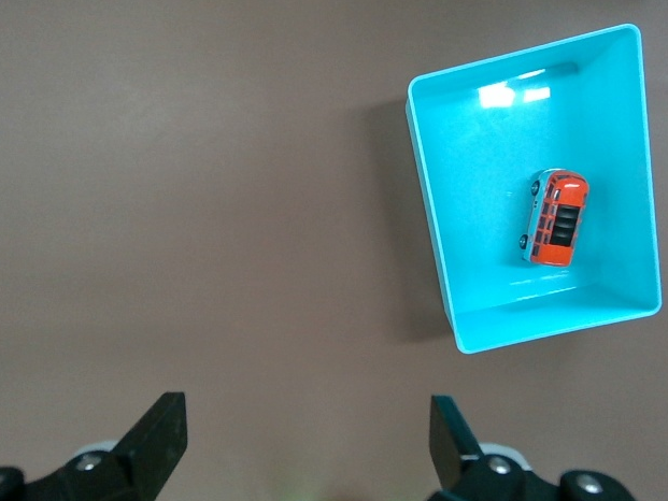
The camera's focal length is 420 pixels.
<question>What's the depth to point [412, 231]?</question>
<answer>567 mm</answer>
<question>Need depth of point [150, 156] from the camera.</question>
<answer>556 mm</answer>
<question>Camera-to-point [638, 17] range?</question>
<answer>505 mm</answer>
